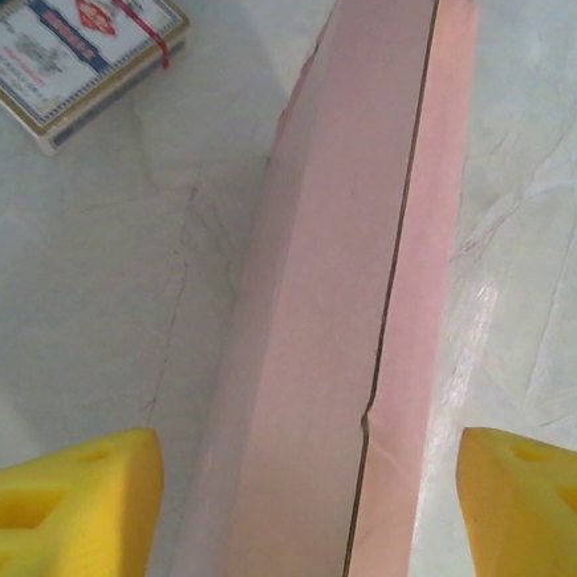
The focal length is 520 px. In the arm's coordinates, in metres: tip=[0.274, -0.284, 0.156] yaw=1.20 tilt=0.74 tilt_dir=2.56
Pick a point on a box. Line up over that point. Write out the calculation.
Box: pixel (61, 49)
Where the gripper would land: (309, 457)
Error right in the picture: about -0.088 m
Error up in the picture: about 0.159 m
Picture right, in the arm's axes = (cos(yaw), sin(yaw)) = (cos(1.20), sin(1.20)) = (0.362, 0.932)
Picture up, in the arm's axes = (-sin(yaw), cos(yaw)) = (-0.932, 0.362)
Move = error right * picture right + error up * picture up = -0.088 * (0.362, 0.932) + 0.159 * (-0.932, 0.362) = (-0.180, -0.024) m
Target = tip + move = (0.274, -0.284) + (-0.180, -0.024) = (0.094, -0.308) m
Distance to move = sqrt((-0.180)^2 + (-0.024)^2) = 0.182 m
Lined up before moving (within 0.02 m)? 0.182 >= 0.02, so no
